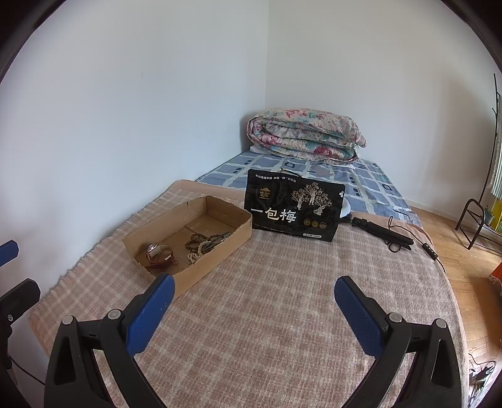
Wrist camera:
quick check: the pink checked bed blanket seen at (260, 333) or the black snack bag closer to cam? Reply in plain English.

Of the pink checked bed blanket seen at (260, 333) and the black snack bag, nearest the camera position is the pink checked bed blanket.

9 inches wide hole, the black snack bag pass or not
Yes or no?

Yes

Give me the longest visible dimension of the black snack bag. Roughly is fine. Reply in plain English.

The maximum extent of the black snack bag is roughly 9 inches.

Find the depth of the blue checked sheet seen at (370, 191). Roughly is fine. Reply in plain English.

In this image, the depth of the blue checked sheet is roughly 32 inches.

